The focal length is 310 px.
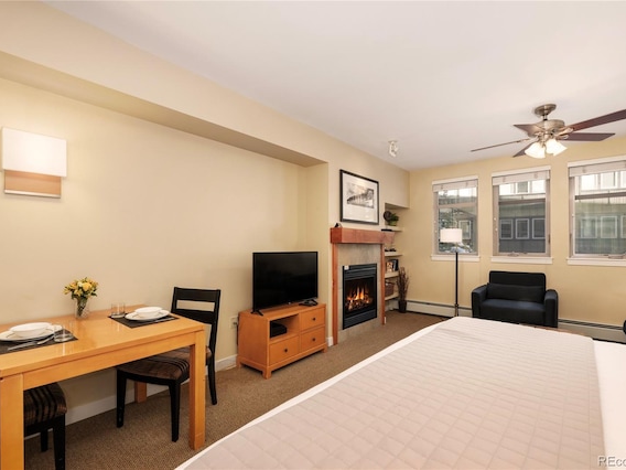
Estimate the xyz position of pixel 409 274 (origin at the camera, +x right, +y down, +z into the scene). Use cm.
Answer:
(183, 74, 586)

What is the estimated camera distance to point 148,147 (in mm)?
2682

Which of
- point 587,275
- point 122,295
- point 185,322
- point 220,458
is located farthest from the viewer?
point 587,275

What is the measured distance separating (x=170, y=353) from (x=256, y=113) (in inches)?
88.9

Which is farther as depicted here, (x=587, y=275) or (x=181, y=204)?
(x=587, y=275)

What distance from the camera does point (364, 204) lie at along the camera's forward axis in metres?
4.54

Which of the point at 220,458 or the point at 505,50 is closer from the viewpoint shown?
the point at 220,458

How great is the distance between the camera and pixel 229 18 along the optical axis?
1948mm

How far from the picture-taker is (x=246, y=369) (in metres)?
3.20

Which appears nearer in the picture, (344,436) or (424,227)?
(344,436)

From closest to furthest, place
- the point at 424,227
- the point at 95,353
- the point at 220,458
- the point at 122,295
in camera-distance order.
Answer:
the point at 220,458 → the point at 95,353 → the point at 122,295 → the point at 424,227

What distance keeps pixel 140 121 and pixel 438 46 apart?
7.92 ft

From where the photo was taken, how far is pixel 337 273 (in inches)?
158

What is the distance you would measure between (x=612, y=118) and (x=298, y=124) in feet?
9.05

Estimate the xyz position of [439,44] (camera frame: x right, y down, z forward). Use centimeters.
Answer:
(88, -133, 215)

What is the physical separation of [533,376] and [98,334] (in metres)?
2.30

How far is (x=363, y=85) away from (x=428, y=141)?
1.83 metres

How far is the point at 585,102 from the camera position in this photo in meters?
2.93

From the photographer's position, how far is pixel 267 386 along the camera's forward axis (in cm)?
283

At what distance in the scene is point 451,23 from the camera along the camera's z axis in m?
1.95

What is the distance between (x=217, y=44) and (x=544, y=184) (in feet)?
15.7

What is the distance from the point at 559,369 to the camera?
4.95ft

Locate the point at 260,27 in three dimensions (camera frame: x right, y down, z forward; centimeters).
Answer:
(-34, -135, 202)
